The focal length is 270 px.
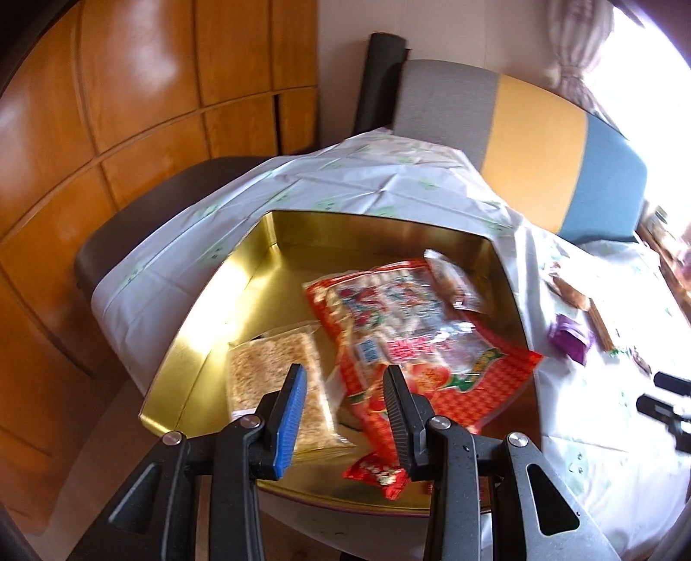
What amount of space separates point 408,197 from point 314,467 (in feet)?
1.381

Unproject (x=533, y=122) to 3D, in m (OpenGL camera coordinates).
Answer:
(0.673, 0.635, -0.593)

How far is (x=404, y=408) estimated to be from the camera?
0.086 m

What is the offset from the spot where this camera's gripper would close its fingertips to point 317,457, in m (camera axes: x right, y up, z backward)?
(-0.018, -0.076, -0.034)

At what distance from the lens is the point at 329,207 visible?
40.5 cm

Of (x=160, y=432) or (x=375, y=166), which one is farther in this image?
(x=375, y=166)

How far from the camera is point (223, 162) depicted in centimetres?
61.1

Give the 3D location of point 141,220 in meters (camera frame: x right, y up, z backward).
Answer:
(-0.431, 0.173, -0.426)

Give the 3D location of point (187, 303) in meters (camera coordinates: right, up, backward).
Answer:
(-0.183, -0.002, -0.273)

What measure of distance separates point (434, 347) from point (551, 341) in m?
0.163

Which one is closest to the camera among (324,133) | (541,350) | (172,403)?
(172,403)

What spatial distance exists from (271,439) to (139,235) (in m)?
0.506

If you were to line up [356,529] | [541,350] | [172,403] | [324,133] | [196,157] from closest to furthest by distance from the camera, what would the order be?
[356,529] < [172,403] < [541,350] < [196,157] < [324,133]

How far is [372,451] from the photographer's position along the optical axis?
0.174m

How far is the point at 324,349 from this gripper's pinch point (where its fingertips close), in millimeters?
105

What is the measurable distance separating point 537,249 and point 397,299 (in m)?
0.279

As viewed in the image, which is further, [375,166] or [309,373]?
[375,166]

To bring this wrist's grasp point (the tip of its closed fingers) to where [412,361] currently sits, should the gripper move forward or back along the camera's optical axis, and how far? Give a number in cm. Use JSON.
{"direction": "forward", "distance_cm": 5.7}

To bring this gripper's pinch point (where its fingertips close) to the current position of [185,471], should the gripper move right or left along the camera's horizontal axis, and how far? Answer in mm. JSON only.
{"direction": "left", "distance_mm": 47}

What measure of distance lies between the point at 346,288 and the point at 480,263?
171mm

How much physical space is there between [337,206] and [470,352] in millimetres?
308

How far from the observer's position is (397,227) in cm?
29.4

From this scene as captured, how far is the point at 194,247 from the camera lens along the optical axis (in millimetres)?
342

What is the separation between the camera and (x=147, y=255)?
0.336 m

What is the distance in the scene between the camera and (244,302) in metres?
0.270

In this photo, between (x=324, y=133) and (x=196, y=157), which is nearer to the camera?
(x=196, y=157)

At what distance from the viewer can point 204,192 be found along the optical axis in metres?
0.481
